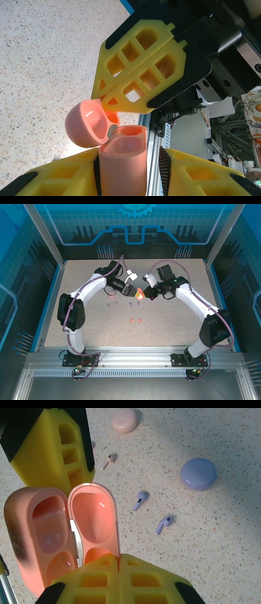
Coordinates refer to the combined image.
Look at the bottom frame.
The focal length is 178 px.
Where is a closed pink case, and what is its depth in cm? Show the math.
Pixel: (125, 420)
Opposite edges: (112, 420), (138, 420)
Size in pixels = 138 − 112 = 26 px
Physical size ≈ 4.8 cm
Depth = focal length × physical size / size in pixels = 178 × 4.8 / 26 = 32.9 cm
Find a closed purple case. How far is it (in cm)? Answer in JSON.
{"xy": [198, 473], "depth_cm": 25.4}
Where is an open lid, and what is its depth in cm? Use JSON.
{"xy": [93, 517], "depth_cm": 8.5}
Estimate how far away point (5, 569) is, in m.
0.07
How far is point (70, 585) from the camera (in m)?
0.06
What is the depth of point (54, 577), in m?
0.09
